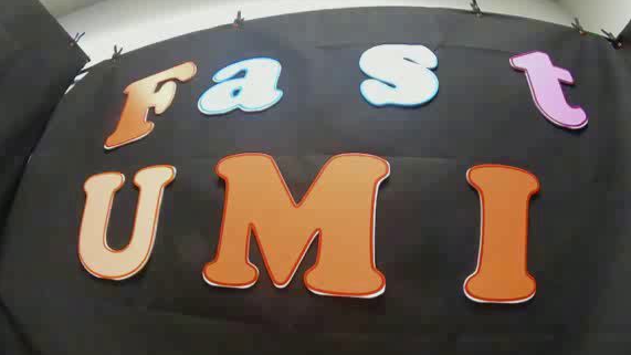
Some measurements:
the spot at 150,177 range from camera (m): 0.798
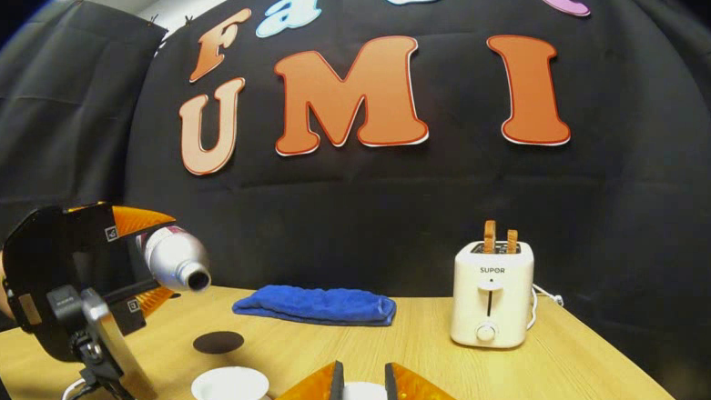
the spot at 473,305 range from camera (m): 0.360
